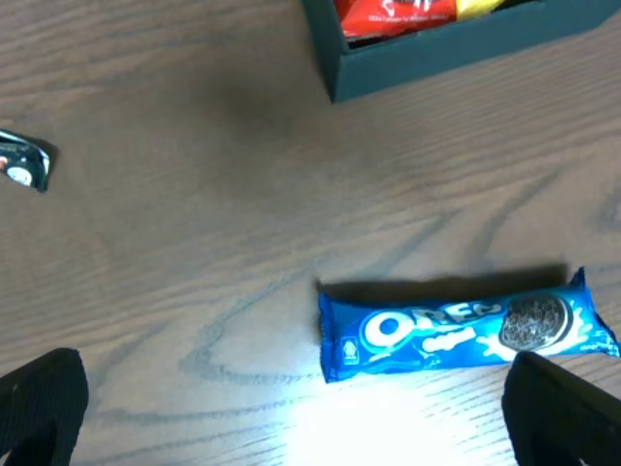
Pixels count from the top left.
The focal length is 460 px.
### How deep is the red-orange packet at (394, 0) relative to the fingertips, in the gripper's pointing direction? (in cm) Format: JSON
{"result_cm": 24.0}

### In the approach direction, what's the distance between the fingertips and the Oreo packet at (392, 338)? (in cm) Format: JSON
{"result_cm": 14.5}

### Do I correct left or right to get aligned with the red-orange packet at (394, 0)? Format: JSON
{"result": "right"}

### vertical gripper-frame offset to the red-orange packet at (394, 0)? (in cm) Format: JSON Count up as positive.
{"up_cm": 6.6}

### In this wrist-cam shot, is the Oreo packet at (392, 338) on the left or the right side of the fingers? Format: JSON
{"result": "right"}

